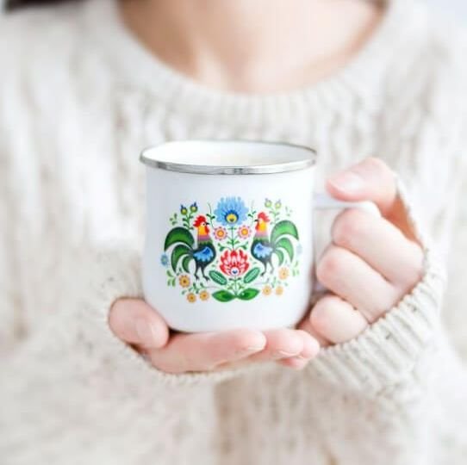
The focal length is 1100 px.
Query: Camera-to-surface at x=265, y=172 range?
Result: The surface at x=265, y=172 sits about 49.7 cm away.
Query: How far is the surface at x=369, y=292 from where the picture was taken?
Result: Around 55.0 cm.
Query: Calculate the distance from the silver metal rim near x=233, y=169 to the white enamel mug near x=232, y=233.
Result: I'd say 3.0 cm.
